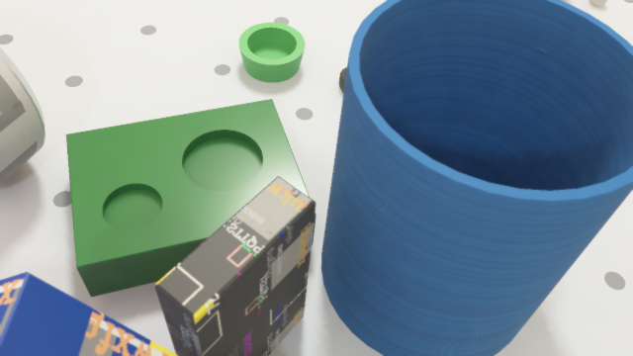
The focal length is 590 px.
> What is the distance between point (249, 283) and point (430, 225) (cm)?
5.3
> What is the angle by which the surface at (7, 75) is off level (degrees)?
63
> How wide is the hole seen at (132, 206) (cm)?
2.4
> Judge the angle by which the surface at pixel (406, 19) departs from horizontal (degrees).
90
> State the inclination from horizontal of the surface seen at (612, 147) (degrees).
90
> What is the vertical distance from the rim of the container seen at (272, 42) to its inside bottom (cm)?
1.2
